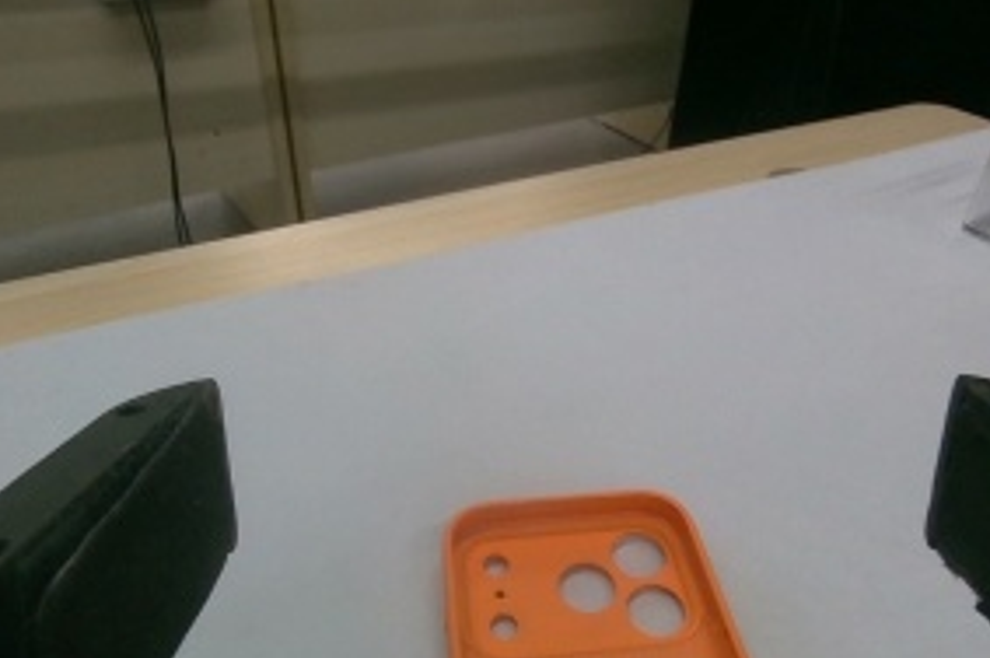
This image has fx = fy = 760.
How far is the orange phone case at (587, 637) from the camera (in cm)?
20.9
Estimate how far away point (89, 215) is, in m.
1.31
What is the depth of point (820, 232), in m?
0.41
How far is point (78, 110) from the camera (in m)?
1.22
